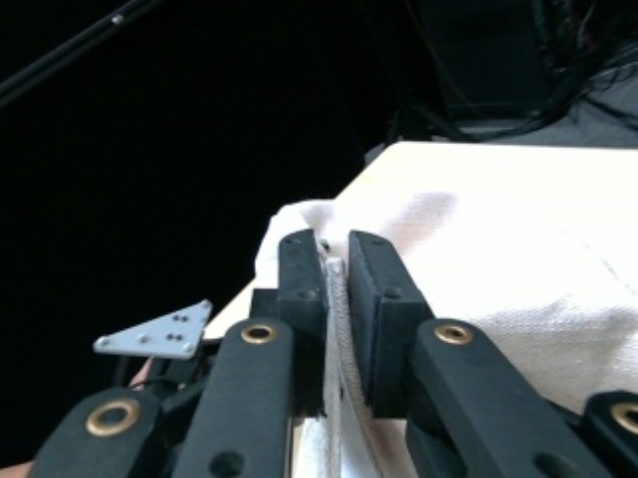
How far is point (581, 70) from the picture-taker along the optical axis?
1.695m

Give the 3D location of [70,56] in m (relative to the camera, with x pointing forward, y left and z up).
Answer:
(0.975, 0.580, 0.427)

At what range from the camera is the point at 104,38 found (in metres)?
1.012

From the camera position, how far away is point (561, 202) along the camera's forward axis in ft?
1.618

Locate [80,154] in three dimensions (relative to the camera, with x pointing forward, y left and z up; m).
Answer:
(1.036, 0.589, 0.210)

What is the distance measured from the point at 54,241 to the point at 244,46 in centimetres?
75.4

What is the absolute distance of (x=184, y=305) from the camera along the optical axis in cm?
128.0

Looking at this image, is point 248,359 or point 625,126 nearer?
point 248,359

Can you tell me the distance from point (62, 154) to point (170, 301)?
49.3 cm

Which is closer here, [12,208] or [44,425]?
[12,208]

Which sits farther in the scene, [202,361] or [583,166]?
[583,166]

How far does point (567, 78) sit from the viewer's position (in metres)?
1.666

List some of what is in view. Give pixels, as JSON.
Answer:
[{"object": "white cap", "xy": [513, 269]}]

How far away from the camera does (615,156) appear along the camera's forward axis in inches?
19.84

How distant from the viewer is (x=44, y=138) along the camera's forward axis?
983 millimetres

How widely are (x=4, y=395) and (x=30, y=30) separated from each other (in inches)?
34.62

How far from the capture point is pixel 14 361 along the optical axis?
40.71 inches

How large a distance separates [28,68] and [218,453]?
1171mm
